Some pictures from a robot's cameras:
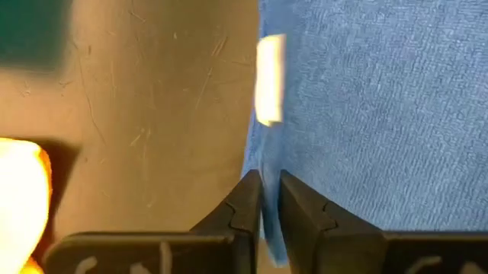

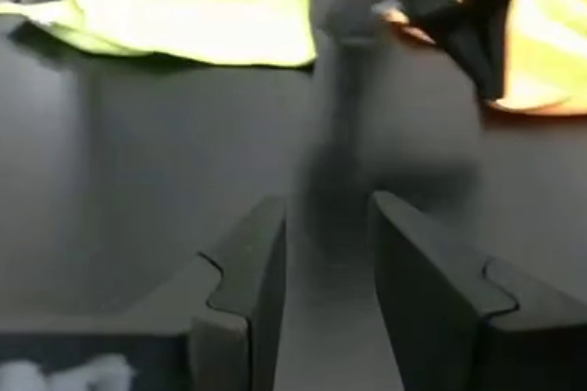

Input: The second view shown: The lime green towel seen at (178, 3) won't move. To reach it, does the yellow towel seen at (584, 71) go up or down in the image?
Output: Up
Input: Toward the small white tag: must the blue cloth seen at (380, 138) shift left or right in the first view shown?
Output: Left
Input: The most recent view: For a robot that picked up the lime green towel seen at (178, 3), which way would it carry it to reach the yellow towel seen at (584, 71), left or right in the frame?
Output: Right
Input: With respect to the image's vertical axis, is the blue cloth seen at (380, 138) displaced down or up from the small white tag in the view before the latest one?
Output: Down
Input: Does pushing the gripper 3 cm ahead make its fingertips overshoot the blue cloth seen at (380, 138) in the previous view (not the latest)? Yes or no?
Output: Yes
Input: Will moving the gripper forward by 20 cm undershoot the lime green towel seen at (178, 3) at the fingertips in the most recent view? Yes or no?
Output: Yes
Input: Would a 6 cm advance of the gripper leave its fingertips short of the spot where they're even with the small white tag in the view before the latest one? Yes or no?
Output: No
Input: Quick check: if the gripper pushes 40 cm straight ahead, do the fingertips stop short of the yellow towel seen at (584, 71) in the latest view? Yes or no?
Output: No
